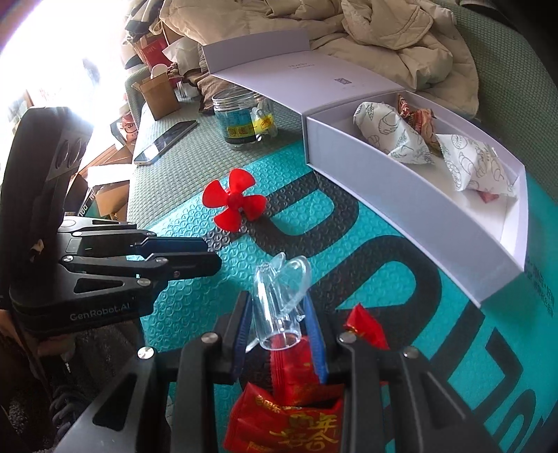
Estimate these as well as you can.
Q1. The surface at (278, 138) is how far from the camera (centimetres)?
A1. about 27.8 centimetres

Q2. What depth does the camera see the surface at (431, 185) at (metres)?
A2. about 0.112 metres

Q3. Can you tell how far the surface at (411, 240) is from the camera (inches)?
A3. about 6.1 inches

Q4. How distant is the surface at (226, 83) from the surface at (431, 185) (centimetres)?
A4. about 46.0 centimetres

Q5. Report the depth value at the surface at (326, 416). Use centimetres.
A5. about 8.1 centimetres

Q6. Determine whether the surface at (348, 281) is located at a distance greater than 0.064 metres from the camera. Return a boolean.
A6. true

